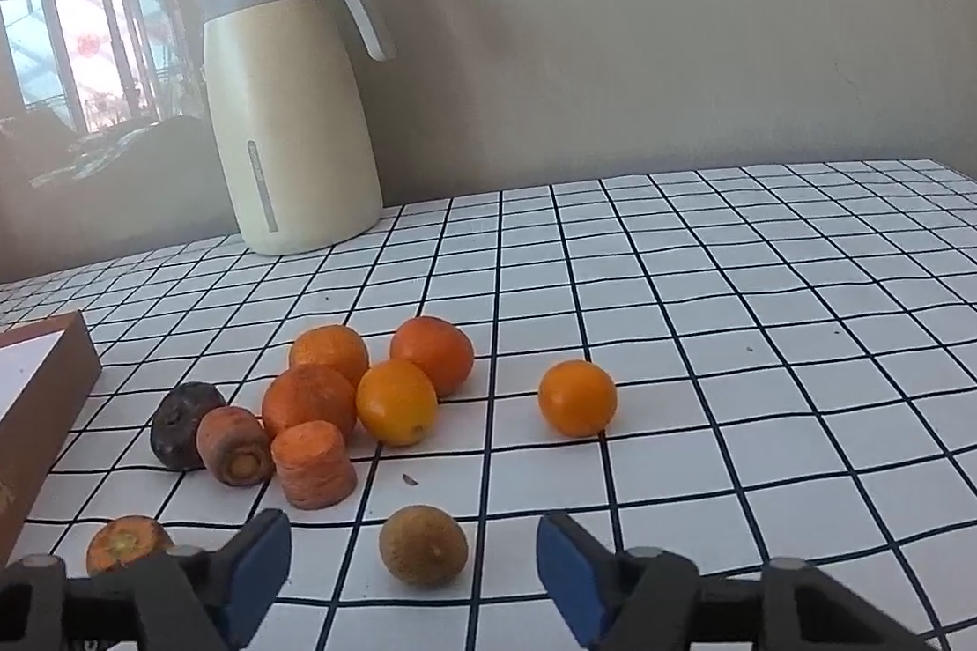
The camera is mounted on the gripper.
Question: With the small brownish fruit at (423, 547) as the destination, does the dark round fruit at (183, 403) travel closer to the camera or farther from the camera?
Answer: closer

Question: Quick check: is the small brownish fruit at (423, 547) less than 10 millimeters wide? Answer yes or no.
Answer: no

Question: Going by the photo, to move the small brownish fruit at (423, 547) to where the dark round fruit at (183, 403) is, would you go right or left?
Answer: left

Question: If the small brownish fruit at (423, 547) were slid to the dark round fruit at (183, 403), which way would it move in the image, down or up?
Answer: up

